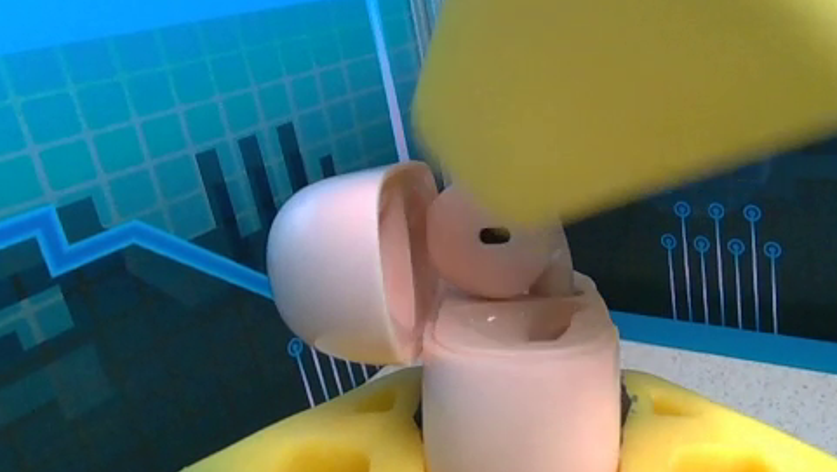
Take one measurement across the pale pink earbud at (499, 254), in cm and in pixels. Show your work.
True size ≈ 1.8 cm
Endpoints: (427, 226), (573, 283)
Size in the image = √((573 − 427)² + (283 − 226)²) = 157 px
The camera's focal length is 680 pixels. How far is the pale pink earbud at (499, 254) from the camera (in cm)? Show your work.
Depth = focal length × true size ÷ size in the image = 680 × 1.8 ÷ 157 = 7.8 cm
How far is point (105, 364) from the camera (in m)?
0.508
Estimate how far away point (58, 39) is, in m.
0.480
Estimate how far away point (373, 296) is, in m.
0.065
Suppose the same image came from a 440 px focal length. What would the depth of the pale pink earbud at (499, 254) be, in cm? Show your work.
Depth = focal length × true size ÷ size in the image = 440 × 1.8 ÷ 157 = 5.0 cm
